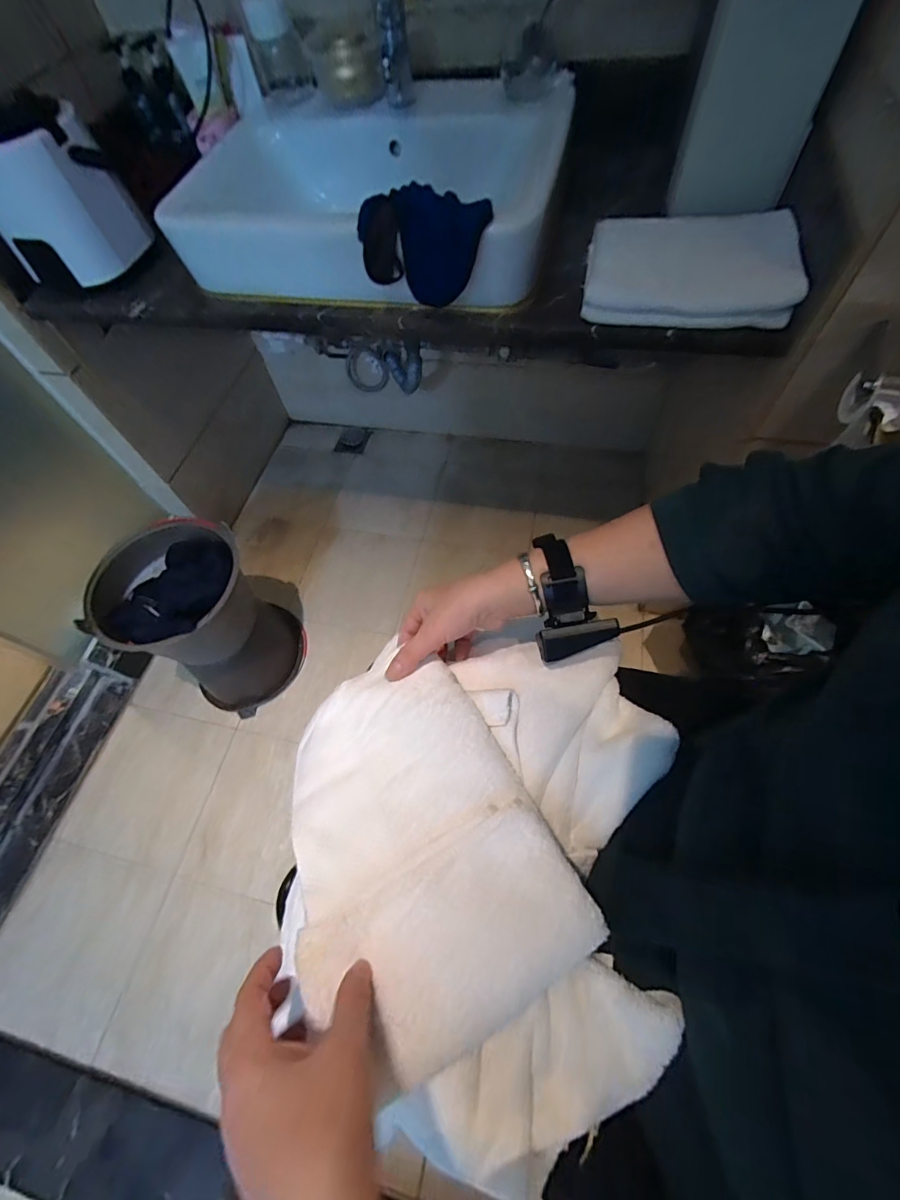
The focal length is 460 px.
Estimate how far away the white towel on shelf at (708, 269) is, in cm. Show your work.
Edges: (584, 277), (808, 277)
Physical span ≈ 29.8 cm
Span in the image = 808 - 584 = 224 px
Distance = focal length · physical span / span in the image = 460 · 29.8 / 224 = 61.2 cm
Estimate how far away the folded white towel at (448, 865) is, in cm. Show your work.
Edges: (316, 713), (506, 1025)
Physical span ≈ 28.5 cm
Span in the image = √((506 - 316)² + (1025 - 713)²) = 365 px
Distance = focal length · physical span / span in the image = 460 · 28.5 / 365 = 35.9 cm
